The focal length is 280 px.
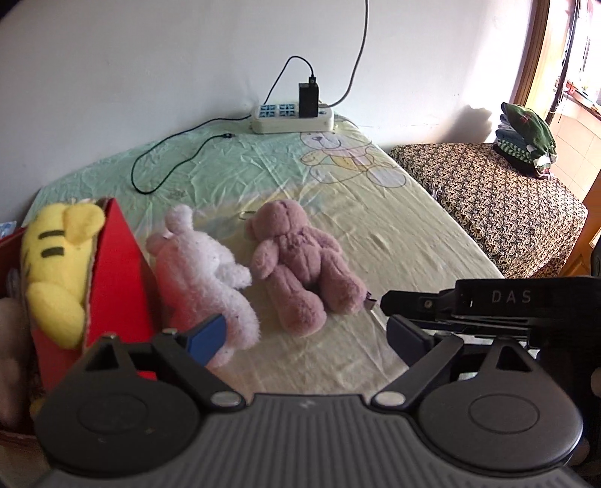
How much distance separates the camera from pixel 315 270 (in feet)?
0.87

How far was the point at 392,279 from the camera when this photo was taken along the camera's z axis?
30.0 centimetres

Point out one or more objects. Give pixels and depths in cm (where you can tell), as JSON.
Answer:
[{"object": "yellow tiger plush", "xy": [56, 263]}, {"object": "patterned bench", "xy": [488, 188], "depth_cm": 66.4}, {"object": "mauve plush bear", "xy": [301, 263], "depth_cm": 26.3}, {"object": "white power strip", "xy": [293, 118], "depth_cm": 50.2}, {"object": "red box", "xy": [113, 278], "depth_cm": 16.4}, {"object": "pale pink plush rabbit", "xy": [203, 274], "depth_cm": 22.4}]

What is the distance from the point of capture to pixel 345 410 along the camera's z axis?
0.06 m

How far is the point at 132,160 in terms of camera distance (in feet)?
1.53

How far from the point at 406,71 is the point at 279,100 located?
0.38m

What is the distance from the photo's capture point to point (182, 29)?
37.8 cm

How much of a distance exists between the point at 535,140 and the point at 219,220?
39.84 inches

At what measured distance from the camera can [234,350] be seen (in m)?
0.22

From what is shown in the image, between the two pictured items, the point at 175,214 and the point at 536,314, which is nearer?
the point at 536,314

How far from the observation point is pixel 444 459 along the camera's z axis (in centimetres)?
3.8

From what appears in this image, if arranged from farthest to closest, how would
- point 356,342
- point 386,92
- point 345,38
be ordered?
1. point 386,92
2. point 345,38
3. point 356,342

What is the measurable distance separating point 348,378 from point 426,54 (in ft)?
2.74

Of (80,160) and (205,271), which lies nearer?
(205,271)

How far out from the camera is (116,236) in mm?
183

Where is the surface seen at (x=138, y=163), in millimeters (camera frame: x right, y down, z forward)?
(-338, -170, 458)

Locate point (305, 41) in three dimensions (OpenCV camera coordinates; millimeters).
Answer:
(-10, -467, 499)

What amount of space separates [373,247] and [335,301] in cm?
10.7
